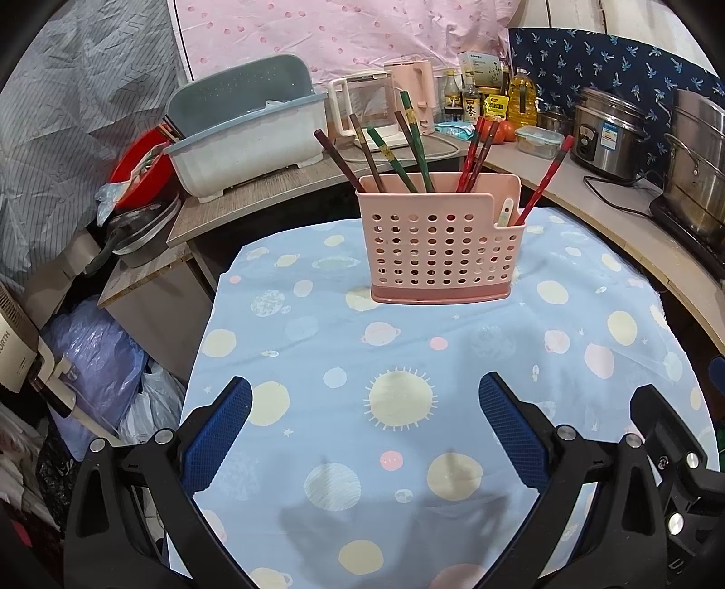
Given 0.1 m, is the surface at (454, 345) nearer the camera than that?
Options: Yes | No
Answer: No
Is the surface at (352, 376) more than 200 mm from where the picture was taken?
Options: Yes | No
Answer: Yes
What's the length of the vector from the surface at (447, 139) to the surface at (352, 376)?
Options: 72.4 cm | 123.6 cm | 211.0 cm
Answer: 72.4 cm
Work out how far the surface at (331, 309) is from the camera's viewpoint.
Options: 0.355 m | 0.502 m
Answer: 0.355 m
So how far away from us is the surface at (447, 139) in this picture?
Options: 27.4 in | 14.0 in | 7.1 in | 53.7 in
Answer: 27.4 in
